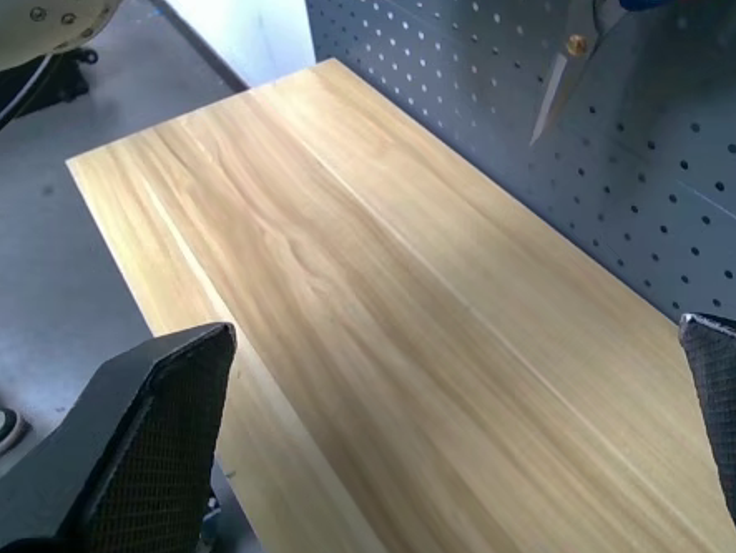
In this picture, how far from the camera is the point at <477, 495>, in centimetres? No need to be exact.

36 centimetres

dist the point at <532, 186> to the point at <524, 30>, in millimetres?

126 millimetres

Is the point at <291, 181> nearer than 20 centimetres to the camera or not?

No

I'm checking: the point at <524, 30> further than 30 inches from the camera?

No

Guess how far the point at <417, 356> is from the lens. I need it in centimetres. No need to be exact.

43 centimetres

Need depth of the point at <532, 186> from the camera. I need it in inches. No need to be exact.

20 inches

